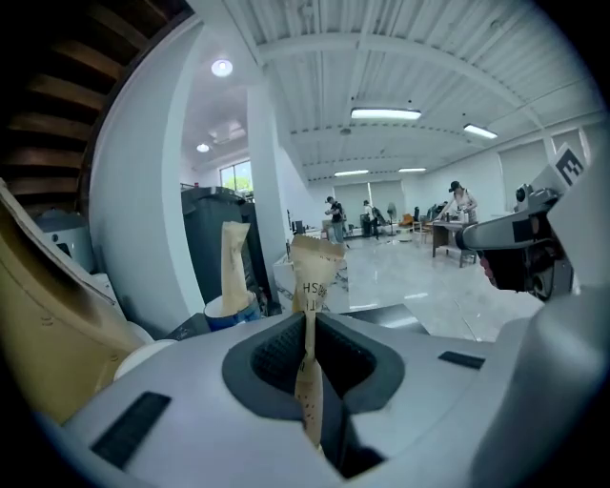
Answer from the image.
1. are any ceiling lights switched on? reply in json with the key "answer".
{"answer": "yes"}
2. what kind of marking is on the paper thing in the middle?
it has dark printed letters on its brown surface.
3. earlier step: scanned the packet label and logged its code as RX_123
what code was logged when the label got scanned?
the code logged was RX_123.
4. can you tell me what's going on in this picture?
a gripper is holding a brown paper item in a bright white room, with a few people standing in the background.
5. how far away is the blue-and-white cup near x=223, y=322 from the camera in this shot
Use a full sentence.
The distance from the camera to the blue-and-white cup near x=223, y=322 is 0.15 m.
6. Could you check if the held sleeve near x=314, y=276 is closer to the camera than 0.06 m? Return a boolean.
False
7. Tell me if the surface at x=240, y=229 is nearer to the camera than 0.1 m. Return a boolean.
False
